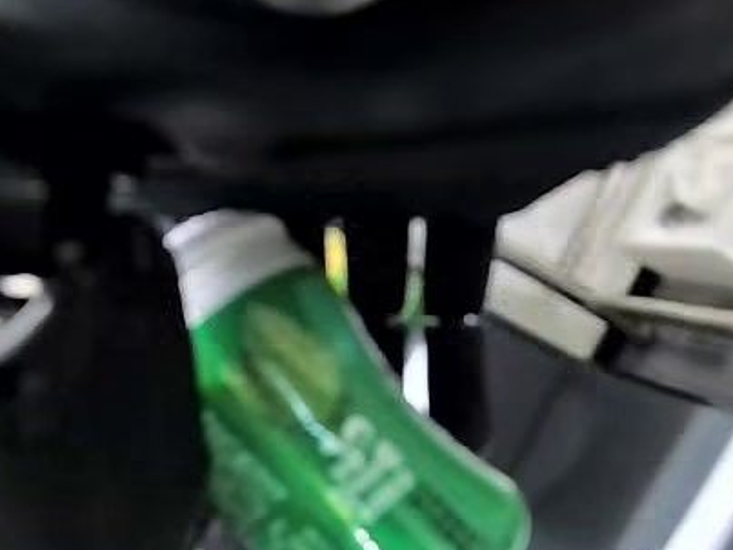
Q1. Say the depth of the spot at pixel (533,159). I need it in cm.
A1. Around 6.8 cm

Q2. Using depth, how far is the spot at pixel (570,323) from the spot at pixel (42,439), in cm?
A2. Around 95.5 cm

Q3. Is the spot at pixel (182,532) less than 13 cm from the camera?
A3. Yes

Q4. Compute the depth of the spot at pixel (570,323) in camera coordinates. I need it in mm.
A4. Around 926 mm

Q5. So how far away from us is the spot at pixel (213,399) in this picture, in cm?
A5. Around 8.8 cm

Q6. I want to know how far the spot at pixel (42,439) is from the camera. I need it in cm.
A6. Around 5.1 cm

